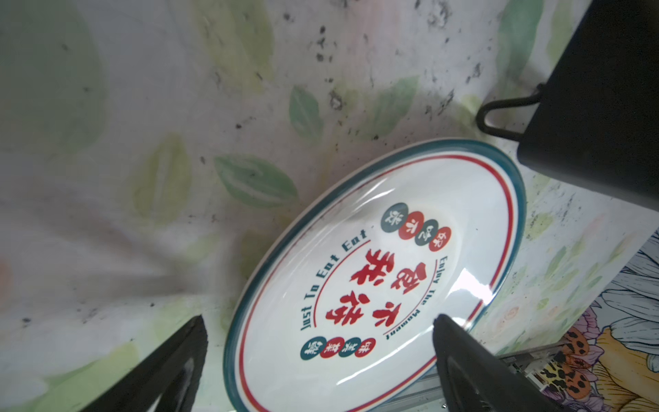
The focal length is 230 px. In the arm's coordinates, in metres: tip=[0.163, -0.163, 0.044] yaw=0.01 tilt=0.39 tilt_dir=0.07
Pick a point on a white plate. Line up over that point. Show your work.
White plate: at (399, 251)
Spot straight below the gripper: (299, 284)
Offset right in the picture ≈ 0.064 m
Offset up in the picture ≈ -0.001 m
Picture right, in the arm's axes = (cos(yaw), sin(yaw)) = (cos(0.01), sin(0.01)) = (1.000, 0.010)
Picture up, in the arm's axes = (-sin(yaw), cos(yaw)) = (-0.010, 1.000)
Move = offset right * picture right + offset up * picture up = 0.064 * (1.000, 0.010) + (-0.001) * (-0.010, 1.000) = (0.064, 0.000) m
Target = tip + move = (0.163, -0.163) + (0.064, 0.000) = (0.227, -0.163) m
Distance to move = sqrt(0.064^2 + 0.000^2) = 0.064 m
Lined up before moving (within 0.02 m)? 0.064 >= 0.02, so no
